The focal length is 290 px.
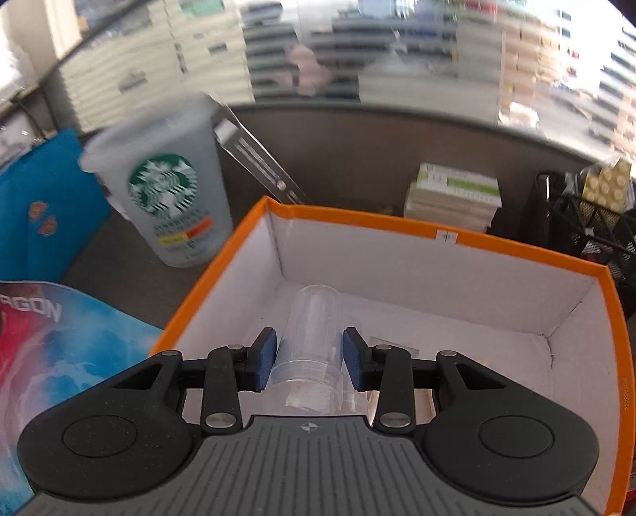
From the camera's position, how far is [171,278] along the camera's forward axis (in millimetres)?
332

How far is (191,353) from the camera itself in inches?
7.00

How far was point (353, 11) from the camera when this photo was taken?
217 millimetres

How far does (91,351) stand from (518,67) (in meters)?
0.546

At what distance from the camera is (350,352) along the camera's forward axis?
4.33 inches

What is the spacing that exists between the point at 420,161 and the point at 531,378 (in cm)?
25.5

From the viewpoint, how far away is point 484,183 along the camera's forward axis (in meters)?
0.273

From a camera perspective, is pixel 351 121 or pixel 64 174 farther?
pixel 64 174

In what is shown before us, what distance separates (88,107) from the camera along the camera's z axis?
1.548 ft

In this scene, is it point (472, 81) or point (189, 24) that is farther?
point (189, 24)

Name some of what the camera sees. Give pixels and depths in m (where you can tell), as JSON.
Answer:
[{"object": "clear plastic cup", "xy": [312, 330]}, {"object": "black mesh basket", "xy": [584, 222]}, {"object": "orange box", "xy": [437, 234], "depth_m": 0.188}]

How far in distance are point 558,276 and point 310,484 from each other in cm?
22.4

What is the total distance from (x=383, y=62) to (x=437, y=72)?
5.7cm

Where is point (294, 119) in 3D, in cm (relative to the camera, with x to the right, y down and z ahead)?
(-1.5, -17.6, 33.3)

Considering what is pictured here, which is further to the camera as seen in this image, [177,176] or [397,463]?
[177,176]

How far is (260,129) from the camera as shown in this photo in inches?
14.25

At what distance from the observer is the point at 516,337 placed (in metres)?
0.219

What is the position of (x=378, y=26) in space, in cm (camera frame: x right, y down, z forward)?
(7.2, -23.8, 22.2)
